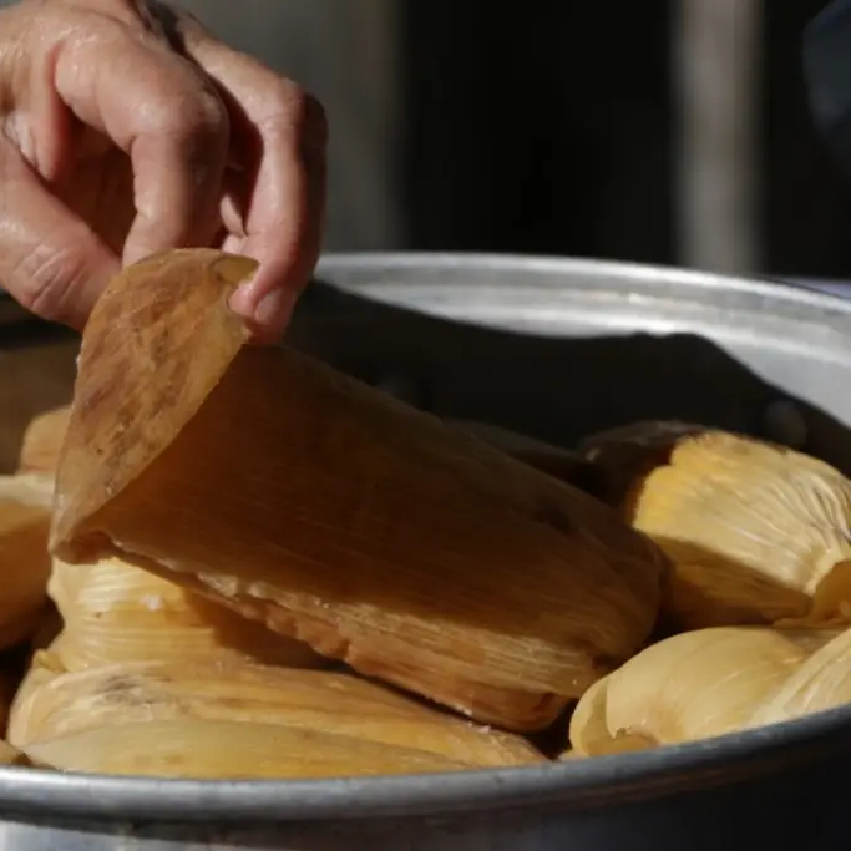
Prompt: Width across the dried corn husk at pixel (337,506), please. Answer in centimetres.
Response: 6.0cm

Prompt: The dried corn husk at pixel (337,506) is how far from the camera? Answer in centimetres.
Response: 57.1cm

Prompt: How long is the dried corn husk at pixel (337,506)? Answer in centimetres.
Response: 14.5cm

